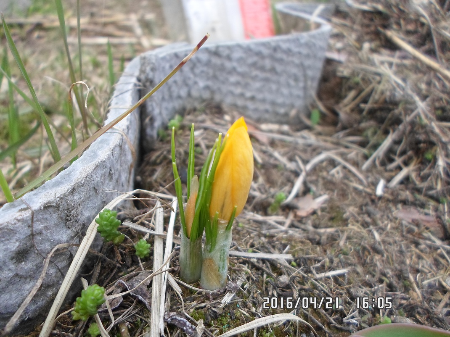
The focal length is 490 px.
Q: Guess the length of the yellow petal seen at (x=232, y=173). Answer in cm. No need to be exact. Just the number.
A: 4
Q: Ignore everything else; how wide is the crocus stem seen at (x=217, y=259) (cm)? No need to be exact. Just the number.
A: 1
Q: distance camera the yellow petal seen at (x=232, y=173)
Answer in cm. No need to be exact. Just the number.
A: 19
Q: What's the distance from my viewpoint to the green grass blade seen at (x=104, y=128) (cm)? No need to be exact. Just the number.
A: 22
